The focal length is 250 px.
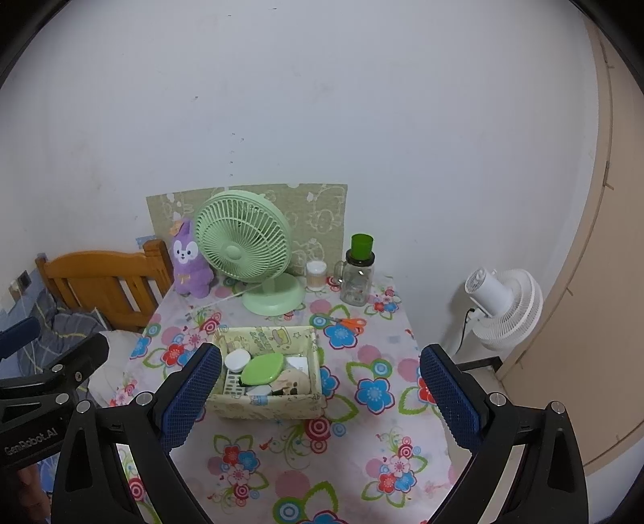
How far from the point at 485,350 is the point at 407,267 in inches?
35.60

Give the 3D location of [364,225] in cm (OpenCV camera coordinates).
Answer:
(12.7, -14.5, 69.4)

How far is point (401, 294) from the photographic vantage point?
2.772ft

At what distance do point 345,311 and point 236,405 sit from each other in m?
0.380

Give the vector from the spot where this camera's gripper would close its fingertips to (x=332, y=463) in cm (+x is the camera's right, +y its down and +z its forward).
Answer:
(2.0, 28.3, 20.7)

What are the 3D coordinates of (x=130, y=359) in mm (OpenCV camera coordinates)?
(-484, 213, 470)

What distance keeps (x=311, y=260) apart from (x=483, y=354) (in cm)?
120.7

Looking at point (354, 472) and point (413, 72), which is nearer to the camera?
point (354, 472)

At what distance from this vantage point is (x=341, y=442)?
36.9 centimetres

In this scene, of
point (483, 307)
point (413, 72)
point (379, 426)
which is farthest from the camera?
point (483, 307)

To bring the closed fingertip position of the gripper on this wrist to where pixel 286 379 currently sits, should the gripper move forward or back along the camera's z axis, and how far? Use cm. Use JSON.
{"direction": "forward", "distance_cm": 28.1}

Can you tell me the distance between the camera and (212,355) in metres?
0.103

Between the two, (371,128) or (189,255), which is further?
(189,255)

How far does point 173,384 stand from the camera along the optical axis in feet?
0.253

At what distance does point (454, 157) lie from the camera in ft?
1.862

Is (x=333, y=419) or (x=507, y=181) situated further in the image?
(x=507, y=181)

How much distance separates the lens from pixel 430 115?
1.646 feet

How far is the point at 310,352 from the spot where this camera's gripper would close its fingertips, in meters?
0.341

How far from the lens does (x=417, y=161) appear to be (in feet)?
1.906

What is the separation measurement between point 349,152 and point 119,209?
748 mm

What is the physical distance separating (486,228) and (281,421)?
82.7 cm

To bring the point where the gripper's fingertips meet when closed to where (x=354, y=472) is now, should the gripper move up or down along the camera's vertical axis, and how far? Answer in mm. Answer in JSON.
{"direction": "down", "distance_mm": 296}

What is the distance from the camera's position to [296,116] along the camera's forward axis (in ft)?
1.677

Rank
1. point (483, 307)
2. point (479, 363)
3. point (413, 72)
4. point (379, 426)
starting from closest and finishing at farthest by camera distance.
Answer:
point (379, 426), point (413, 72), point (483, 307), point (479, 363)

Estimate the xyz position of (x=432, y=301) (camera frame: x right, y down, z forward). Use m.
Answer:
(0.429, 0.096, 0.874)

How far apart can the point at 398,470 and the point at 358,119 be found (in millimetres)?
751

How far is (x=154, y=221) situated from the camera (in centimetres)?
64.6
